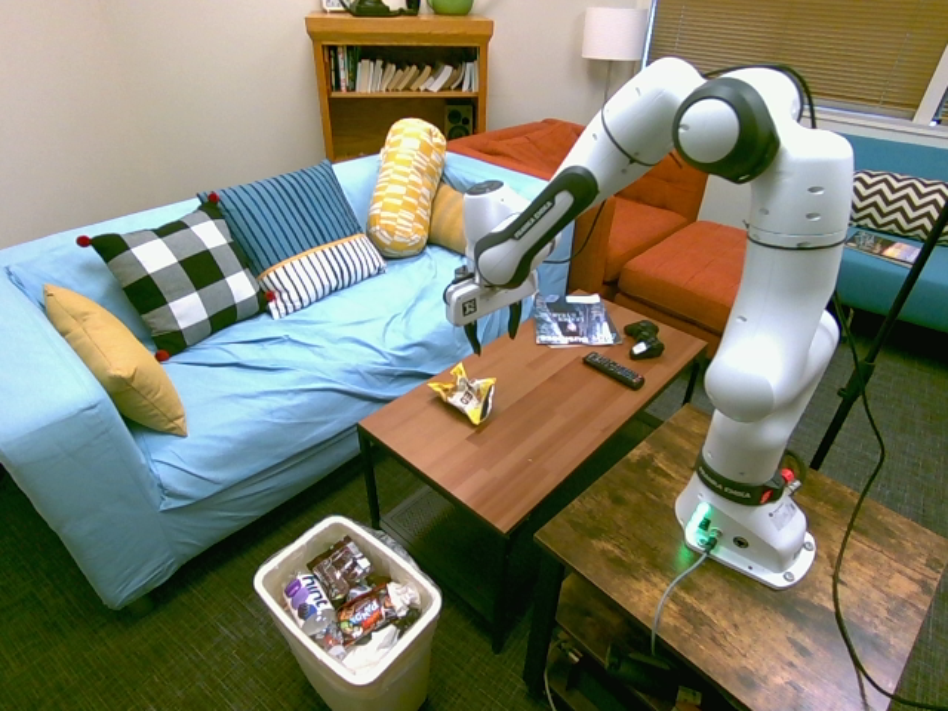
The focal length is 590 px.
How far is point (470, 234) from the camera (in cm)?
103.7
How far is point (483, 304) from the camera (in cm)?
113.1
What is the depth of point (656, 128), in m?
0.746
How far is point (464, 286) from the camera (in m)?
1.097
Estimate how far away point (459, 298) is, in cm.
109.0
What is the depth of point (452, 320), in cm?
111.3
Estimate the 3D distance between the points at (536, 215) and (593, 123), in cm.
14.5
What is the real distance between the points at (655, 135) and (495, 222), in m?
0.331
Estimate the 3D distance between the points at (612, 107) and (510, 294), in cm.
45.2
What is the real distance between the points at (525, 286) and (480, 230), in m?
0.192
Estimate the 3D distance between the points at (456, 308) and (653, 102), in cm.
50.4
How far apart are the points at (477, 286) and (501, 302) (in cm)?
7.7
